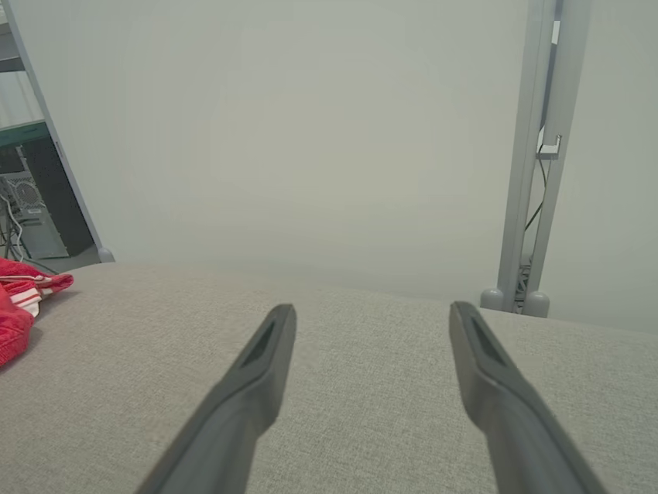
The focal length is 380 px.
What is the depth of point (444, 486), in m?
0.224
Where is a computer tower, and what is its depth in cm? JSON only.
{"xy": [22, 163], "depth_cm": 136.8}
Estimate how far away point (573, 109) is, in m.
0.519
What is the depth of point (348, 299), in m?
0.446
